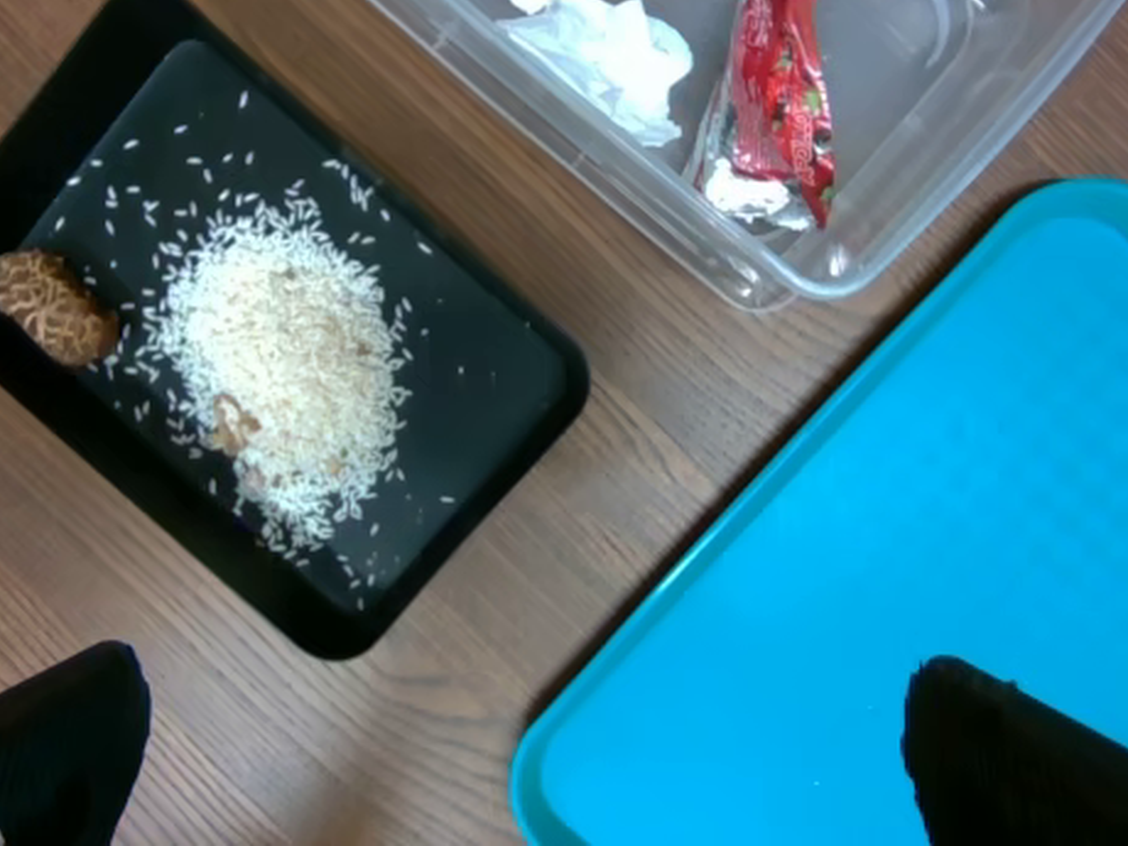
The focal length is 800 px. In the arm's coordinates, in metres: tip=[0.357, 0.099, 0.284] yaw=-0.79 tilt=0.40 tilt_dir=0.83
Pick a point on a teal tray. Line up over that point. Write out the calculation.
Teal tray: pixel (1026, 513)
Spot straight below the gripper: (543, 442)
Offset right in the picture ≈ 0.230 m
Offset up in the picture ≈ -0.032 m
Picture right, in the arm's axes = (cos(yaw), sin(yaw)) = (cos(-0.79), sin(-0.79)) = (0.704, -0.710)
Picture up, in the arm's axes = (-sin(yaw), cos(yaw)) = (0.710, 0.704)
Move = offset right · picture right + offset up · picture up = 0.230 · (0.704, -0.710) + (-0.032) · (0.710, 0.704) = (0.139, -0.186) m
Goal = tip + move = (0.357, 0.099) + (0.139, -0.186) = (0.496, -0.087) m
Distance to move = √(0.139² + (-0.186)²) = 0.232 m
Lined up before moving (within 0.02 m)? 0.232 ≥ 0.02, so no
